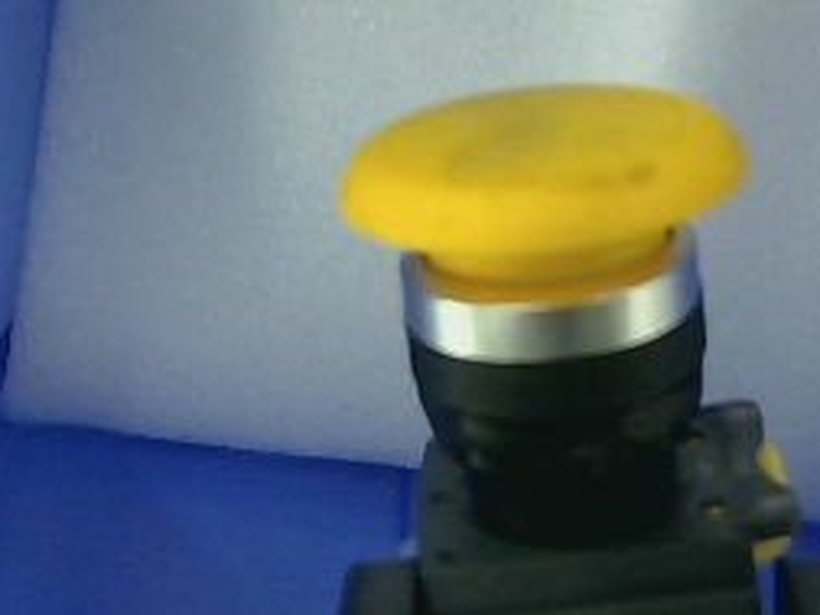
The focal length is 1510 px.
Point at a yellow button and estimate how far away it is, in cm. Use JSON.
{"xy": [532, 193], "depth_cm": 14.4}
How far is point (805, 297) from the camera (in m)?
0.265
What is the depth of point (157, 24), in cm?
24.9
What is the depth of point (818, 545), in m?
0.268
